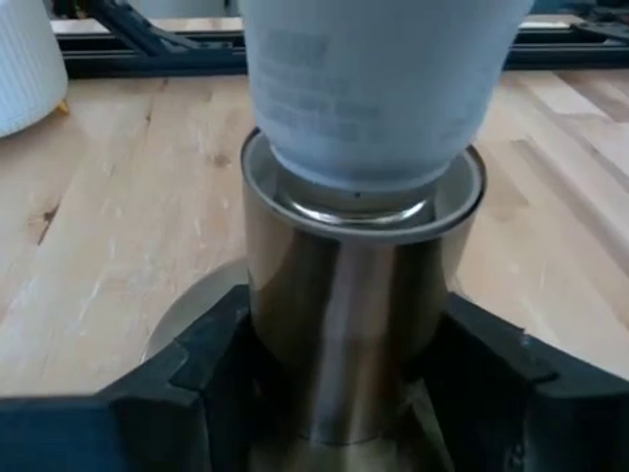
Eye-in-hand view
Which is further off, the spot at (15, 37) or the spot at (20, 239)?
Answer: My answer is the spot at (15, 37).
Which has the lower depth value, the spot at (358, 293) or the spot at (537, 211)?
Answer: The spot at (358, 293), by the look of it.
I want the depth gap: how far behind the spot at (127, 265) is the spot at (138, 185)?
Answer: About 0.055 metres.
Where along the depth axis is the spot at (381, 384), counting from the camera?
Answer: I'd estimate 0.080 metres.
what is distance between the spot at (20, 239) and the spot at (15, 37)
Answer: Roughly 0.149 metres in a straight line.
